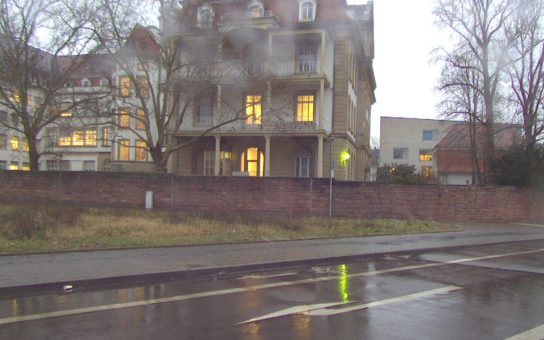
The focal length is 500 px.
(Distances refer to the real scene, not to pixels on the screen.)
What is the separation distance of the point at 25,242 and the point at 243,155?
35.3 m

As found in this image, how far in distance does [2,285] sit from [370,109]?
62.2 metres

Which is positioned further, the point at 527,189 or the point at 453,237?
the point at 527,189

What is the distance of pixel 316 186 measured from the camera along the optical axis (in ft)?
101

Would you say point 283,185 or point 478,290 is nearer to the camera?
point 478,290

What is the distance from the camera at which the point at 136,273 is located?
8.94 m

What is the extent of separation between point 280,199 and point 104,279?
22.7m

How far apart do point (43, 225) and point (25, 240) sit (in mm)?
1498

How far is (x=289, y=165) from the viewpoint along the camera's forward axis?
44042mm

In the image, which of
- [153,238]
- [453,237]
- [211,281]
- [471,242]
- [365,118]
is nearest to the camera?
[211,281]

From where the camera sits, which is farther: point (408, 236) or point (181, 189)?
point (181, 189)

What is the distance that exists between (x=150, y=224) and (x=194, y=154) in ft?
101

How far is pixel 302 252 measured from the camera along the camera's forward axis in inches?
498

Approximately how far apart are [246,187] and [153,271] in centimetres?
2228

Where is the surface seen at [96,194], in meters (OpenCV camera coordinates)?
(-12.21, 1.68, 34.45)

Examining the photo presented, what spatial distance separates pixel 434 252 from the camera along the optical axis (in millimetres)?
14980

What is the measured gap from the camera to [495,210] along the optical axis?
1268 inches

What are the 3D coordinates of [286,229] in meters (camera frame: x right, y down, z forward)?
(0.50, 2.01, 17.49)

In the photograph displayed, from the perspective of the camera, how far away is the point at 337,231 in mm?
17534

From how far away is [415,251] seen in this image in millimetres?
14801

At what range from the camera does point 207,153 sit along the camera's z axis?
43687 mm

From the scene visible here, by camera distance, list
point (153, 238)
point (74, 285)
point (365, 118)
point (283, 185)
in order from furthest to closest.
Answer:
point (365, 118)
point (283, 185)
point (153, 238)
point (74, 285)

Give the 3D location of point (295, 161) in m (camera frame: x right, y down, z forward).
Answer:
(2.06, -0.75, 44.15)
